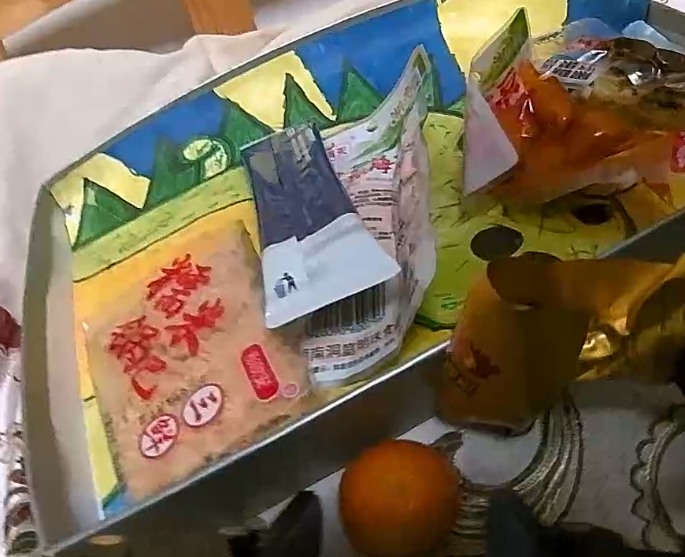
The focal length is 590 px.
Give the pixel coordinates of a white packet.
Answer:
(392, 187)

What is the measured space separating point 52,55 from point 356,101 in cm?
22.3

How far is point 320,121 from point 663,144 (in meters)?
0.20

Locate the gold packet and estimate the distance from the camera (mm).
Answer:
(557, 321), 133 mm

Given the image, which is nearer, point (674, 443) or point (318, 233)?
point (674, 443)

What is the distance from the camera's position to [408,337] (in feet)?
0.65

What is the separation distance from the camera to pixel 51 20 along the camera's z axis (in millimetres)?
383

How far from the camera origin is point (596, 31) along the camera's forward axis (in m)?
0.27

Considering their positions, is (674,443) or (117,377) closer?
(674,443)

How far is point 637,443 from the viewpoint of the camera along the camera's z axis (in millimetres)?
151

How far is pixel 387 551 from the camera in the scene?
0.14 meters

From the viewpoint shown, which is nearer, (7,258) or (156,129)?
(7,258)

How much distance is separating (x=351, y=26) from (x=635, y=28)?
0.17m

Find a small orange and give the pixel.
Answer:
(400, 499)

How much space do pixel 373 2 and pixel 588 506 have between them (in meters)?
0.35

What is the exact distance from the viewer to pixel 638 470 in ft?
0.48

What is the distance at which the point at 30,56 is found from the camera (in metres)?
0.36

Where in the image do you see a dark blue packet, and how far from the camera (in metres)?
(305, 227), 0.216 metres

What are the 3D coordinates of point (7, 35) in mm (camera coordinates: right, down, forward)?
(-256, -192, 364)

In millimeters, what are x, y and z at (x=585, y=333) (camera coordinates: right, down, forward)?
(59, 12, 133)

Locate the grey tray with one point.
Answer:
(321, 428)

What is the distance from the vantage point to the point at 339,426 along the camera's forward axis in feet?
0.52
